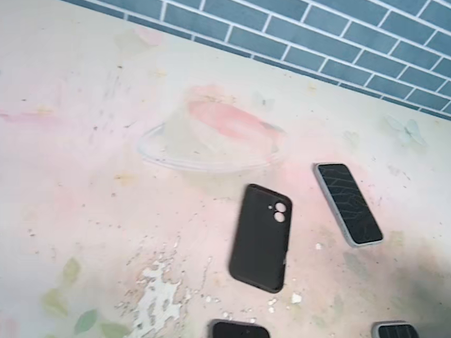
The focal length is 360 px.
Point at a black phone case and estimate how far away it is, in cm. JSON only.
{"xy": [263, 236], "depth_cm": 49.2}
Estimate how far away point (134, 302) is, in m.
0.385
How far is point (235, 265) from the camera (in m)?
0.451
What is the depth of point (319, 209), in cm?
56.9
